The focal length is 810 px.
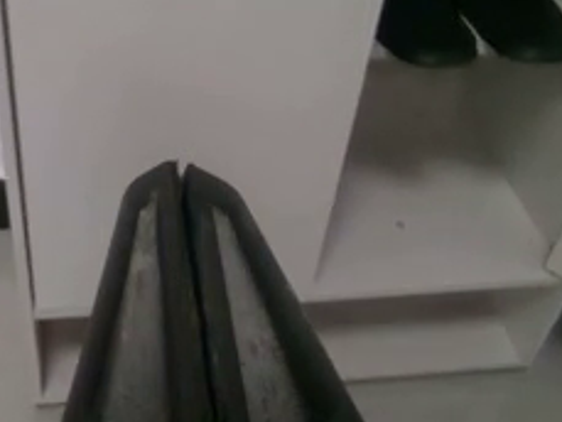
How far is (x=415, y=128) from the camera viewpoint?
1042mm

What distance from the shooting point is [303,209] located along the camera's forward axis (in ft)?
2.396

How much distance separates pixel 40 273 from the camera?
2.237ft

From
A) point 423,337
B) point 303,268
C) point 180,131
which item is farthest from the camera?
point 423,337

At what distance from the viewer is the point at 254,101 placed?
633 mm

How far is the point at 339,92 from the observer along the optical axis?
65.3 centimetres

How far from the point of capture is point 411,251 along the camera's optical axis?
2.937 ft

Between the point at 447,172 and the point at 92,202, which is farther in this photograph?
the point at 447,172

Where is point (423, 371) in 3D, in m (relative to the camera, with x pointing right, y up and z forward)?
(0.156, -0.184, 0.963)

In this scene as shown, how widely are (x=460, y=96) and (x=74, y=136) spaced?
61.2cm

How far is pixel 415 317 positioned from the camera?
39.65 inches

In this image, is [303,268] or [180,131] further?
[303,268]

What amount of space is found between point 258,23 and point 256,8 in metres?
0.012

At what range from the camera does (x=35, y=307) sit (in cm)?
70.9

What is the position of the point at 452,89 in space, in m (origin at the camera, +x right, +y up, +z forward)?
(0.207, 0.152, 1.075)

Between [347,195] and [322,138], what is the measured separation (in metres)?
0.261

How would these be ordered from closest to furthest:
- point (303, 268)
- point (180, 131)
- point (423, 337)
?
point (180, 131) < point (303, 268) < point (423, 337)

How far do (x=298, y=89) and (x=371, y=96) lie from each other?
43.4 centimetres

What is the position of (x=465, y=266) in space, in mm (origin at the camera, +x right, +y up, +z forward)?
(185, -58, 893)

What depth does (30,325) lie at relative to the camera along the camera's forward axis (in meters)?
0.725

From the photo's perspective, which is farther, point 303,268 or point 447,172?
point 447,172

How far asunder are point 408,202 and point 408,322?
0.501ft

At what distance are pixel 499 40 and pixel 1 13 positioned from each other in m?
0.438
